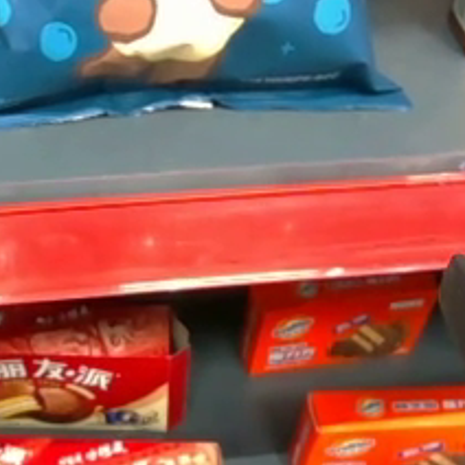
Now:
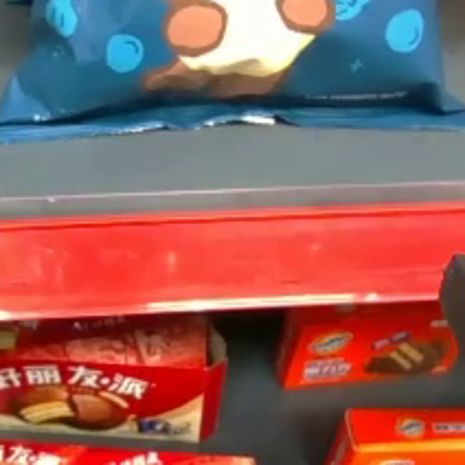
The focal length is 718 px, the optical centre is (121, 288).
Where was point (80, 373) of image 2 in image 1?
[45, 367]
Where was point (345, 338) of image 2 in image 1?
[307, 323]
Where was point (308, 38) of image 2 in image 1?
[237, 22]
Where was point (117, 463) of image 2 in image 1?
[83, 453]
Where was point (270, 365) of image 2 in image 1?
[236, 352]
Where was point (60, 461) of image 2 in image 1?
[26, 453]
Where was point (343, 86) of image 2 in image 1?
[276, 69]
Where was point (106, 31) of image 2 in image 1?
[39, 20]
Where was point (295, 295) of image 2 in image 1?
[235, 274]
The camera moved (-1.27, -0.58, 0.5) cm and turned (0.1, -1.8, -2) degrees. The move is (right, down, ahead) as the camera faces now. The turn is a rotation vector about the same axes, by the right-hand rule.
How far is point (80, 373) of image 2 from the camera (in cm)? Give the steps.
Same point in image 1: (45, 367)
Lens distortion: small
Corrected for the turn = (45, 367) rotated by (-0.1, 1.8, 2) degrees = (65, 366)
Parallax in x = 65 - 80 = -15 px
Pixels from centre = 65 - 121 = -56 px
Depth = (focal length * move right - pixels from centre * move ahead) / parallax = (718 * (-1.27) - (-56) * 0.5) / (-15) = (-911.86 - (-28)) / (-15) = -883.86 / (-15) = 58.9 cm
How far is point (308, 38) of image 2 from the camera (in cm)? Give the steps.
Same point in image 1: (237, 22)
Lens distortion: small
Corrected for the turn = (237, 22) rotated by (-0.1, 1.8, 2) degrees = (269, 27)
Parallax in x = 269 - 308 = -39 px
Pixels from centre = 269 - 121 = 148 px
Depth = (focal length * move right - pixels from centre * move ahead) / parallax = (718 * (-1.27) - 148 * 0.5) / (-39) = (-911.86 - 74) / (-39) = -985.86 / (-39) = 25.3 cm
